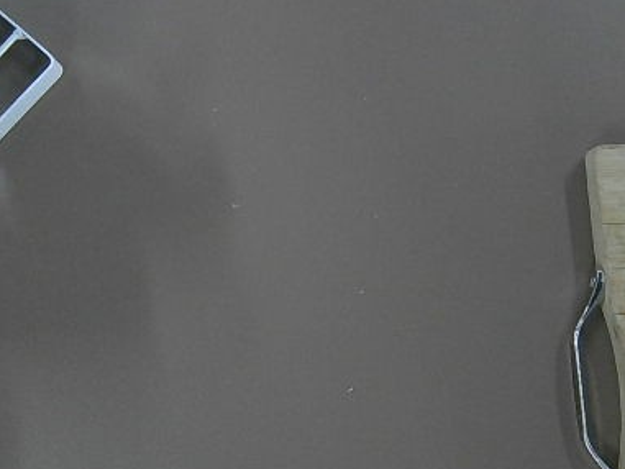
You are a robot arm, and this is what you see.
The depth of pixel (607, 192) is 37.7 centimeters.
A string stretched from pixel (84, 443) to pixel (15, 53) would measure 20.4 centimeters.
The distance of pixel (297, 161) from pixel (378, 95) is about 5.5 centimeters.
The estimated depth of pixel (84, 443) from the camera is 38.0 centimeters.
